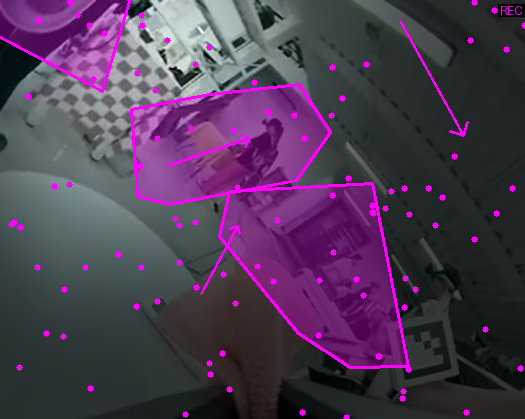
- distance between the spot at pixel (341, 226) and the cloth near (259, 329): 467 cm
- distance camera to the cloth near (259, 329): 9 cm
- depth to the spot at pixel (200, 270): 223 cm
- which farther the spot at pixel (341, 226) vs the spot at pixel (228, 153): the spot at pixel (341, 226)
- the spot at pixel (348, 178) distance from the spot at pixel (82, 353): 478 cm
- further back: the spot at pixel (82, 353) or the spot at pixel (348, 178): the spot at pixel (348, 178)
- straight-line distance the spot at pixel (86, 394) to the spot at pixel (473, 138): 344 cm
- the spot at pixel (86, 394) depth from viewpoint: 18 cm
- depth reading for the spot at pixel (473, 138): 240 cm
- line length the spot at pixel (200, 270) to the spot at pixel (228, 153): 209 cm
